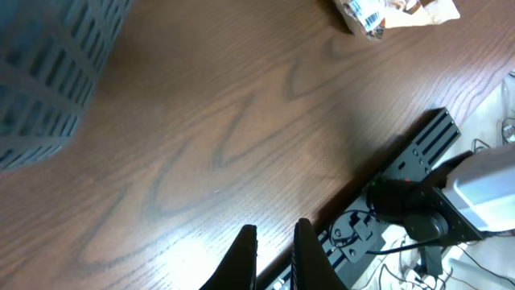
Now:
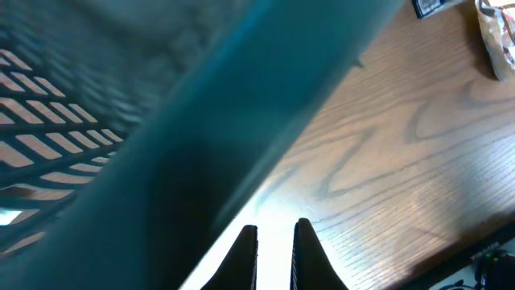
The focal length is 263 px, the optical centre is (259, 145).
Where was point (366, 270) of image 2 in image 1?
[276, 225]
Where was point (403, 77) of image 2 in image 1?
[270, 43]
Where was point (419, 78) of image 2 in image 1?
[285, 42]
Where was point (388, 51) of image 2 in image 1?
[250, 22]
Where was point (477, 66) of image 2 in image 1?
[333, 24]
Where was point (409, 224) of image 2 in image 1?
[306, 174]
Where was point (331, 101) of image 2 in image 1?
[205, 76]
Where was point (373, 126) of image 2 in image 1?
[252, 92]
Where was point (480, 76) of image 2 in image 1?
[338, 33]
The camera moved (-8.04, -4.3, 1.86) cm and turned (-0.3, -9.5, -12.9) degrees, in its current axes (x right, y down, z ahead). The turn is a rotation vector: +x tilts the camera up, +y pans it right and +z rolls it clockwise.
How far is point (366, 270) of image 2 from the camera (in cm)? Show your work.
Match in image 1: (276, 225)
Lens distortion: small
With the camera's turn undone = (276, 225) rotated by (0.3, 9.5, 12.9) degrees = (302, 232)
Shift in x = 302 - 366 = -64 px
Pixels from centre = 302 - 259 = 43 px
Depth = (focal length × move right - pixels from centre × move ahead) / shift = (263 × (-8.04) - 43 × 1.86) / (-64) = (-2114.52 - 79.98) / (-64) = -2194.5 / (-64) = 34.3 cm
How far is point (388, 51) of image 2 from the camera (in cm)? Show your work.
Match in image 1: (250, 22)
Lens distortion: small
With the camera's turn undone = (250, 22) rotated by (0.3, 9.5, 12.9) degrees = (322, 24)
Shift in x = 322 - 388 = -66 px
Pixels from centre = 322 - 259 = 63 px
Depth = (focal length × move right - pixels from centre × move ahead) / shift = (263 × (-8.04) - 63 × 1.86) / (-66) = (-2114.52 - 117.18) / (-66) = -2231.7 / (-66) = 33.8 cm
